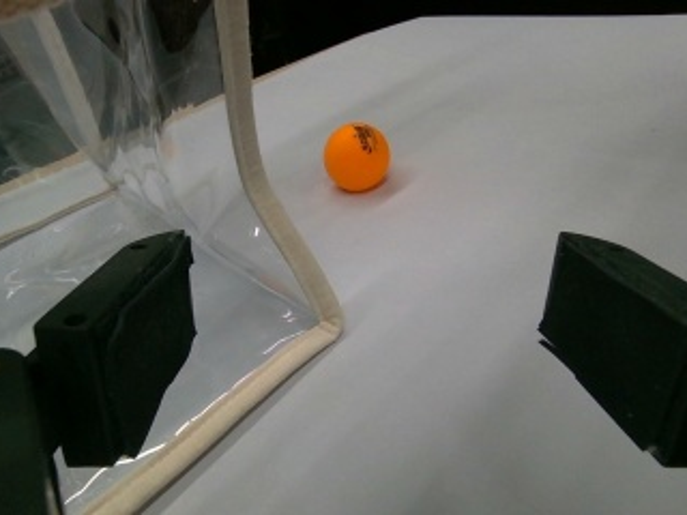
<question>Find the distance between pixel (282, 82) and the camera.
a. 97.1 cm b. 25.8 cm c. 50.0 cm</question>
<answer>c. 50.0 cm</answer>
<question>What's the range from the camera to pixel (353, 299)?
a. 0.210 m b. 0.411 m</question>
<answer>a. 0.210 m</answer>
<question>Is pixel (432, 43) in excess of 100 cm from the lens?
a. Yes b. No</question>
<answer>b. No</answer>
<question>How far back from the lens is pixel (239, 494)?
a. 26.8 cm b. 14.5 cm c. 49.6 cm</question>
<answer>b. 14.5 cm</answer>
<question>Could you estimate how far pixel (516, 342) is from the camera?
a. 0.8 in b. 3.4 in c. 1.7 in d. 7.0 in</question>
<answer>d. 7.0 in</answer>
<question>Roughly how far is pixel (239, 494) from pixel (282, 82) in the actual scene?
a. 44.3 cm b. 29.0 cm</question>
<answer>a. 44.3 cm</answer>
